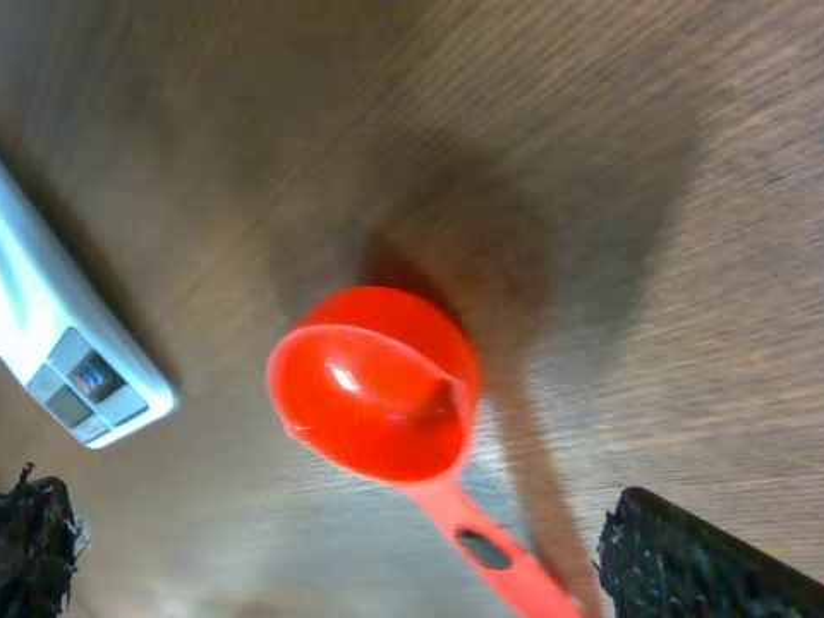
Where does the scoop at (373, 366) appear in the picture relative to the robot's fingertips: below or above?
In the picture, the scoop at (373, 366) is above the robot's fingertips.
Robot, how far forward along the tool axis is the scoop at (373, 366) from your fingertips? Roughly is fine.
Close to 3 inches.
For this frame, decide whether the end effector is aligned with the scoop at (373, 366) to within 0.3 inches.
no
